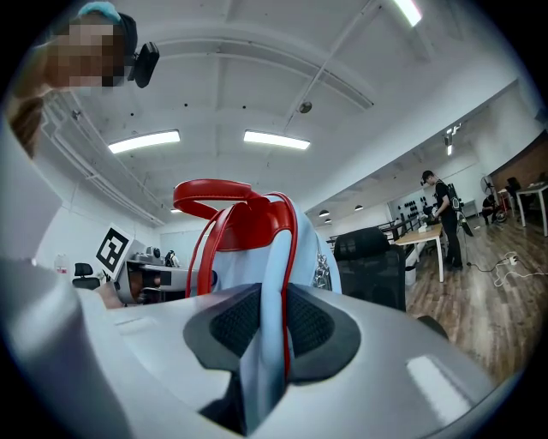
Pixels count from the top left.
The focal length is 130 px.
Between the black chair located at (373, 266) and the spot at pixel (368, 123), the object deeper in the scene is the spot at pixel (368, 123).
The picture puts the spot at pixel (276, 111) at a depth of 6.9 ft.
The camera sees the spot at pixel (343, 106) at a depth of 6.4 ft.
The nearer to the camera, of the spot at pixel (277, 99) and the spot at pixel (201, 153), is the spot at pixel (277, 99).
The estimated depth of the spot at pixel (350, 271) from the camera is 2.4 ft.
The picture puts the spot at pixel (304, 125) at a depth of 8.2 ft.
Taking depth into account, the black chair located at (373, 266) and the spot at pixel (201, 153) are 12.5 ft apart.
